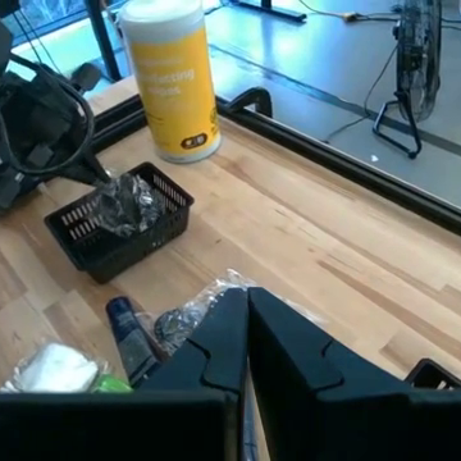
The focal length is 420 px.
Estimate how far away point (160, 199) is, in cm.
55.0
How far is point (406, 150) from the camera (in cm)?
192.0
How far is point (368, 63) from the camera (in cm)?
256.5
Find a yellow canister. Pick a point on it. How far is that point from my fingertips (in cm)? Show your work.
Where the fingertips would meet: pixel (251, 302), depth ≈ 10.9 cm
Yellow canister: pixel (161, 23), depth ≈ 49.1 cm
Forward = object depth − fingertip depth = 49.1 − 10.9 = 38.2 cm
Right of the fingertips ≈ -7.0 cm
Down from the fingertips ≈ -26.6 cm
Distance = √(forward² + right² + down²) = √(38.2² + (-7.0)² + (-26.6)²) = 47.1 cm
